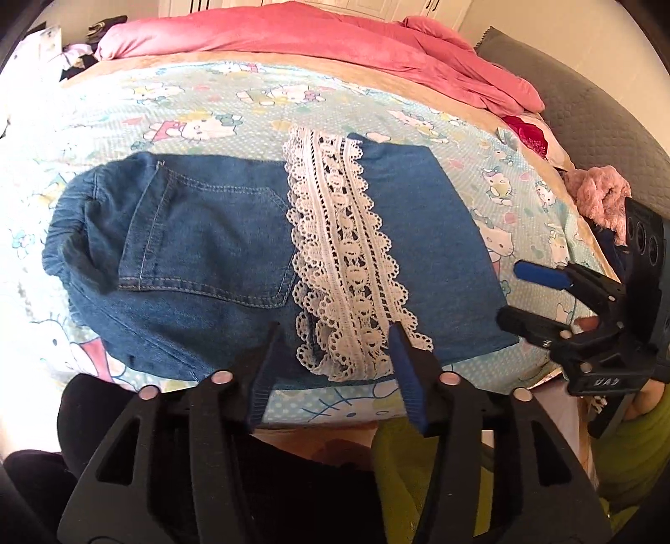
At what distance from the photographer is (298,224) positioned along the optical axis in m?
0.167

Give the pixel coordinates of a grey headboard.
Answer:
(586, 109)

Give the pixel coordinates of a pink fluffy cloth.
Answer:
(599,196)

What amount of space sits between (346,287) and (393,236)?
0.063 m

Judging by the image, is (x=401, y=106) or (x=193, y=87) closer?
(x=193, y=87)

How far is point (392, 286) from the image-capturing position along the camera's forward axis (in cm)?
16.4

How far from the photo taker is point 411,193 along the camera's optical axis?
22.7 cm

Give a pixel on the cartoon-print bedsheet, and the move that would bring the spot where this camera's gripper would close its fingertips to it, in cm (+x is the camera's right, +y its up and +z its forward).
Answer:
(209, 109), offset (-16.8, 24.6, 13.9)

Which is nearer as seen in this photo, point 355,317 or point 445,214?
point 355,317

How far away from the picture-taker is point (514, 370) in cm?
19.0

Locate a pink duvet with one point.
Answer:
(335, 37)

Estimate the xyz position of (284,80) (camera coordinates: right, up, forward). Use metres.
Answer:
(-0.088, 0.330, 0.365)

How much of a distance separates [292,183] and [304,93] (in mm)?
267

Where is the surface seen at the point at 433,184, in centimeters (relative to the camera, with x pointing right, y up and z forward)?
(10.1, 8.4, 24.2)

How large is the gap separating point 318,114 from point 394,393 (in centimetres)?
33.9

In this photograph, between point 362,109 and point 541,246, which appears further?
point 362,109

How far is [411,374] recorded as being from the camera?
0.270 ft

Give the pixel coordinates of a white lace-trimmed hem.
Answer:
(344, 260)

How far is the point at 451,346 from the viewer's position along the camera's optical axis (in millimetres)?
157

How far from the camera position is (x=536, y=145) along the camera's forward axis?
28.53 inches

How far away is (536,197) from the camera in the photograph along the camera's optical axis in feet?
1.281

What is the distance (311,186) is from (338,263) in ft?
0.214
